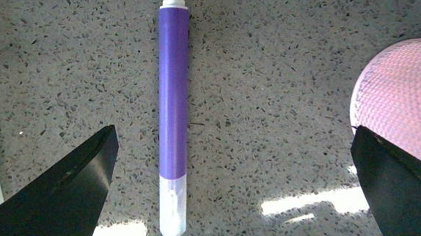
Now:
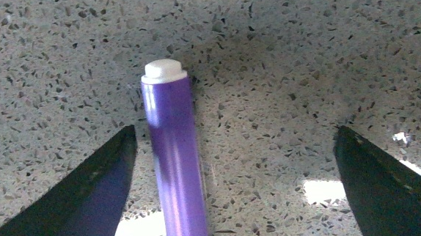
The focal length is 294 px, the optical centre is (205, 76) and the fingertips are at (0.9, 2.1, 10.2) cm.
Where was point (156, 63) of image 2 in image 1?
out of view
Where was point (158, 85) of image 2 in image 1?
[169, 8]
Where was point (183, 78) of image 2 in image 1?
[185, 9]
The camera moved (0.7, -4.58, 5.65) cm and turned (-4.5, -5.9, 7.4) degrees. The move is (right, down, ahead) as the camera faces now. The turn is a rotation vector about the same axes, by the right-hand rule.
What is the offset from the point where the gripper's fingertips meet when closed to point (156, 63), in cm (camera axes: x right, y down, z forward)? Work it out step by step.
In image 1: out of view, so can't triangulate
Depth by eye ≈ 9.1 cm
Right of the camera = (x - centre x) · depth / focal length = (156 - 205) · 9.1 / 294 = -1.5 cm
Down from the camera = (y - centre y) · depth / focal length = (63 - 76) · 9.1 / 294 = -0.4 cm
Offset = (right, down, depth) - fingertips = (-1.5, -0.4, 9.1) - (0.9, 2.1, 10.2) = (-2.4, -2.5, -1.1) cm
Is that point where the fingertips would close? no
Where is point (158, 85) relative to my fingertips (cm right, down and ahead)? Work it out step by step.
In image 1: (169, 8)
Lens distortion: small
Without the rotation = (169, 8) rotated by (4.5, 5.9, -7.4) degrees = (189, -13)
Parallax in y = -13 - 85 = -98 px
Pixels from centre = -13 - 76 = -89 px
Depth = (focal length · move down - pixels from centre · move ahead) / parallax = (294 · (-4.58) - (-89) · 5.65) / (-98) = (-1346.52 - (-502.85)) / (-98) = -843.67 / (-98) = 8.6 cm
Right of the camera = (x - centre x) · depth / focal length = (158 - 205) · 8.6 / 294 = -1.4 cm
Down from the camera = (y - centre y) · depth / focal length = (85 - 76) · 8.6 / 294 = 0.3 cm
Offset = (right, down, depth) - fingertips = (-1.4, 0.3, 8.6) - (0.9, 2.1, 10.2) = (-2.3, -1.8, -1.6) cm
Is that point where the fingertips would close? no
